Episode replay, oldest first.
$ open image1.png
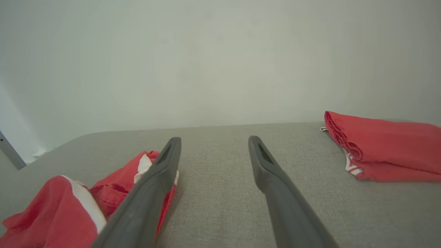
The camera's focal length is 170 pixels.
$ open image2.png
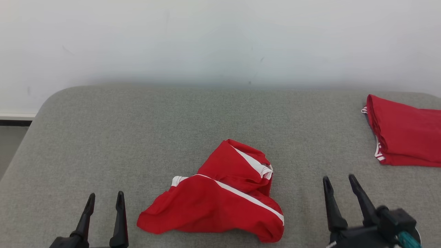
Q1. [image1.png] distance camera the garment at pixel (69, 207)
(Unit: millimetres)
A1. About 180 mm.

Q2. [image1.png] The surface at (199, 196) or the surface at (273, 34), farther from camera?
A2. The surface at (273, 34).

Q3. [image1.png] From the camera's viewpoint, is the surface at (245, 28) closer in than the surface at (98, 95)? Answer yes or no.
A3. Yes.

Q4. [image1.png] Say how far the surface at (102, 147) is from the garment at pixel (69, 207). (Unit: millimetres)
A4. About 307 mm.

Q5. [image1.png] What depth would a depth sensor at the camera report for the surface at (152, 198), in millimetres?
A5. About 69 mm.

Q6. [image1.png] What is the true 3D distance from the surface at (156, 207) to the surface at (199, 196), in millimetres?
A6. About 185 mm.

